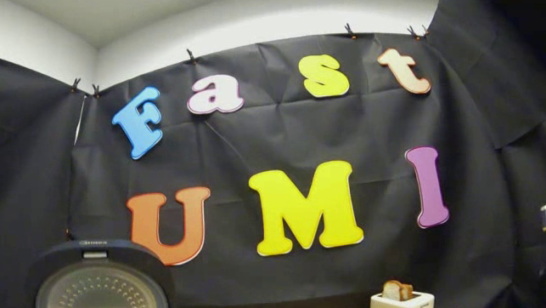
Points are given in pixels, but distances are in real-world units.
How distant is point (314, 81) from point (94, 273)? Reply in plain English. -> ~91.9 centimetres
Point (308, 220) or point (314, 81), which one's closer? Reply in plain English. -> Point (308, 220), it seems.
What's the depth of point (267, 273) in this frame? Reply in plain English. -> Estimated at 70.7 centimetres.
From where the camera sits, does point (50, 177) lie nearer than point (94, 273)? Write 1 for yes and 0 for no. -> 0
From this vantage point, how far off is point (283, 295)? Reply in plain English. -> 67.7 centimetres or so.
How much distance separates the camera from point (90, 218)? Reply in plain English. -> About 79.5 centimetres.
